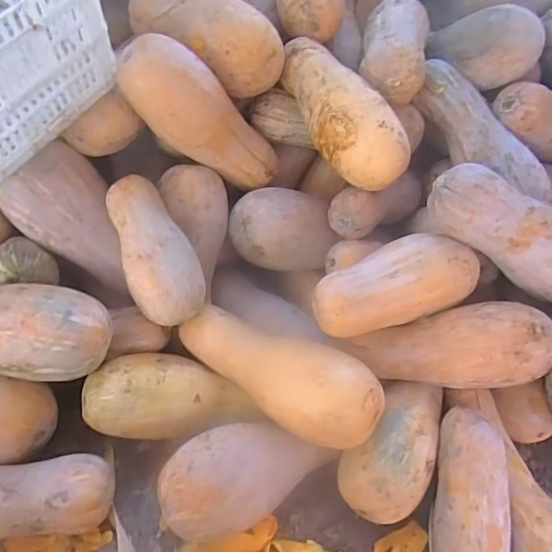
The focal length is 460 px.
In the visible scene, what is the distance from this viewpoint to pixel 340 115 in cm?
80.5

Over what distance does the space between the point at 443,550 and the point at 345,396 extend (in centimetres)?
27.8

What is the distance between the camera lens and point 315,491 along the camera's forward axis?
79.3 cm

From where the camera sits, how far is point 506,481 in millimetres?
713

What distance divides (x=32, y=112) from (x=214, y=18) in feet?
1.129

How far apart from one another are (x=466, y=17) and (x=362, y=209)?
18.84 inches

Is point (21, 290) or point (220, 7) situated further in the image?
point (220, 7)

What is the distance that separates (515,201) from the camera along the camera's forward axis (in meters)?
0.768

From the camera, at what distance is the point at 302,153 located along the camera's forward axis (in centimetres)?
104.4

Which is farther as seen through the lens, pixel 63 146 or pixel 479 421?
pixel 63 146

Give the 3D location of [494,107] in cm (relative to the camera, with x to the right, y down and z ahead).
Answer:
(45.4, -35.1, 96.7)

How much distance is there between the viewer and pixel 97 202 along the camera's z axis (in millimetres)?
833

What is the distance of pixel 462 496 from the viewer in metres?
0.695

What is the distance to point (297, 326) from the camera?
866 mm

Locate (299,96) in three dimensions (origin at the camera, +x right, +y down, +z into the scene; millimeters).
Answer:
(45, -344, 890)

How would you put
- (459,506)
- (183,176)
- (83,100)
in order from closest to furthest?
1. (459,506)
2. (83,100)
3. (183,176)

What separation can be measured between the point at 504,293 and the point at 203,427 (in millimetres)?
694

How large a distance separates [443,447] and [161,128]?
0.700m

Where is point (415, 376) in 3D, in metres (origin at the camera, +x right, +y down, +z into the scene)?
(0.232, 0.168, 0.774)

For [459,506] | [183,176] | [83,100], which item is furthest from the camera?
[183,176]

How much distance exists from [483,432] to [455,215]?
13.47 inches

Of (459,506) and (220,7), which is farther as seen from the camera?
(220,7)

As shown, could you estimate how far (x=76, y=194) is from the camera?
2.674ft
